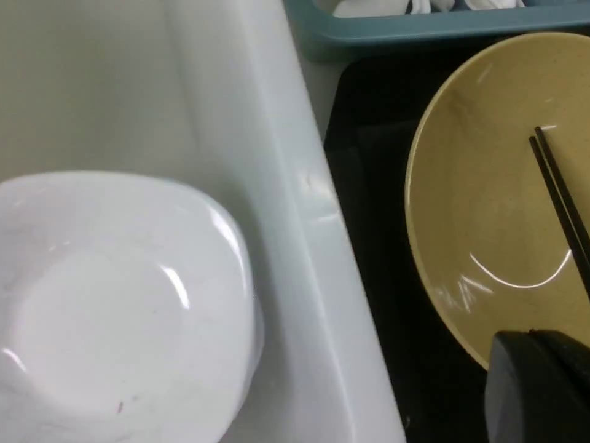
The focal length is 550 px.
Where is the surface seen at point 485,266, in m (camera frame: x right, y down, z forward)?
(0.129, 0.030, 0.370)

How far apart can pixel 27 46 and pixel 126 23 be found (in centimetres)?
6.2

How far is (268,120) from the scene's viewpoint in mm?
225

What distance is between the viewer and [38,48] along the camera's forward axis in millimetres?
358

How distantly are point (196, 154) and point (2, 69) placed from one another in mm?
125

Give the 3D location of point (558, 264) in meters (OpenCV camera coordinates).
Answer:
(0.184, 0.030, 0.380)

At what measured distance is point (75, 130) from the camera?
35.1 centimetres

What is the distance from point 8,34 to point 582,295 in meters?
0.406

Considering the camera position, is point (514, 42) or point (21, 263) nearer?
point (21, 263)

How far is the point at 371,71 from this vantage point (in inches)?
15.18

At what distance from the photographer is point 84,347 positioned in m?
0.247

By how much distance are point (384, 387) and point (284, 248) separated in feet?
0.229

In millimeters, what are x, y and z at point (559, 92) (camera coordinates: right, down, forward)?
(173, -84, 357)

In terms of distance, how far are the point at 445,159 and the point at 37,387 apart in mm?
254

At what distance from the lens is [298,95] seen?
0.229 meters

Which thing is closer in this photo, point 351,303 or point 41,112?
point 351,303

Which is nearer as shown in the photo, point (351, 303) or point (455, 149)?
point (351, 303)

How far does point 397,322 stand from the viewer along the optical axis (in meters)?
0.360

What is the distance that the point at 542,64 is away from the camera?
1.115 feet

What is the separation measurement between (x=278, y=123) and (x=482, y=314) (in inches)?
7.63

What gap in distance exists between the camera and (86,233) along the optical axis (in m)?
0.250
